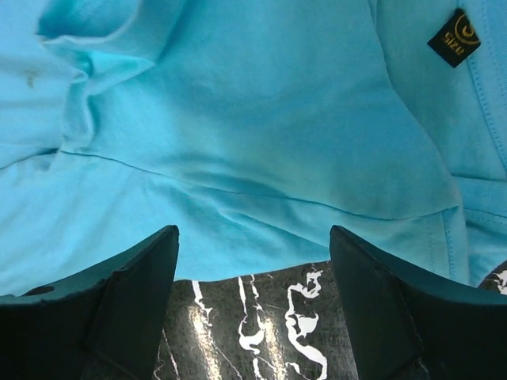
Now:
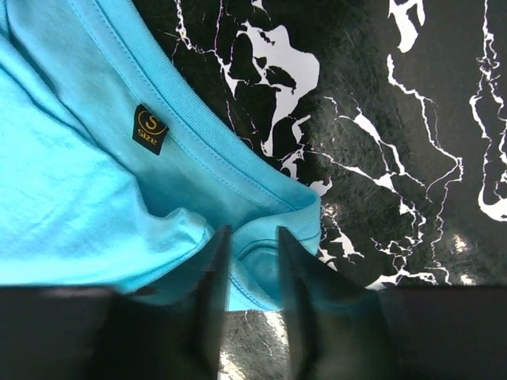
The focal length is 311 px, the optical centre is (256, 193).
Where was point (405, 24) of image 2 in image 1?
out of view
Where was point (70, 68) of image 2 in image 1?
out of view
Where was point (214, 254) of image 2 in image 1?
on the gripper
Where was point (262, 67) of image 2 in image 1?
out of view
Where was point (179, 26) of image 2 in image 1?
out of view
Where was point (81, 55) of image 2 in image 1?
out of view
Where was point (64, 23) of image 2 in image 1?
out of view
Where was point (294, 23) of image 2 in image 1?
out of view
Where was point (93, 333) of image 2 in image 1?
on the gripper
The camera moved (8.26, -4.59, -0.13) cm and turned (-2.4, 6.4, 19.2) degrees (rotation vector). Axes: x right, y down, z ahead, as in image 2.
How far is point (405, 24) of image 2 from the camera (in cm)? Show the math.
Match in image 1: out of view, so can't triangulate
Depth ≈ 12.6 cm
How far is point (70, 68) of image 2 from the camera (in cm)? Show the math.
Match in image 1: out of view, so can't triangulate
Depth ≈ 13.0 cm
